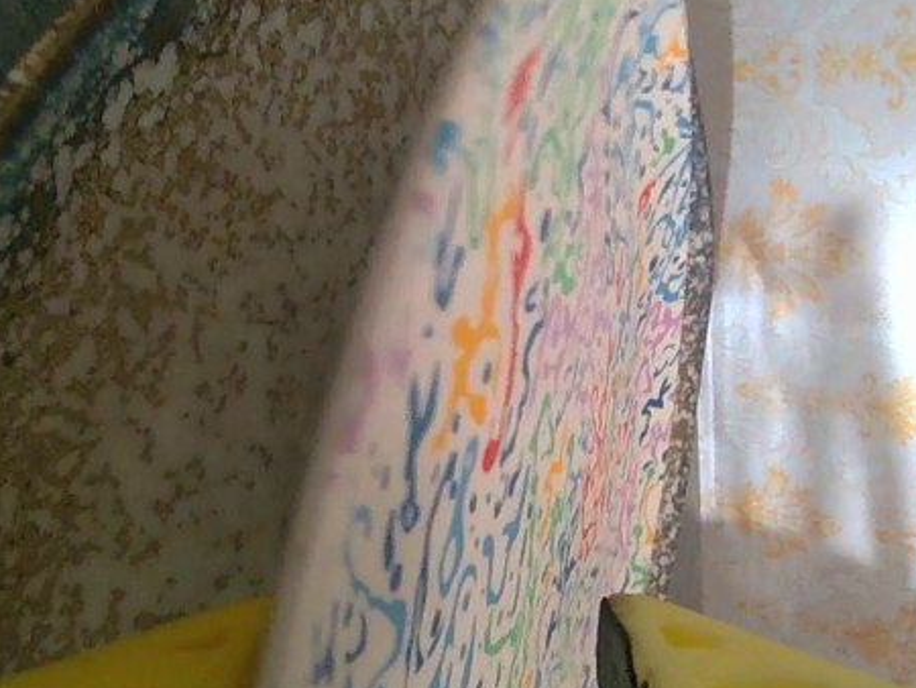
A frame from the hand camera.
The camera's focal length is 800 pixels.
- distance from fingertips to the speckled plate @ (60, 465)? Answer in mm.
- The gap from the gripper tips to the speckled plate @ (60, 465) is around 50mm.
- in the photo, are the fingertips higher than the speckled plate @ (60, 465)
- No.
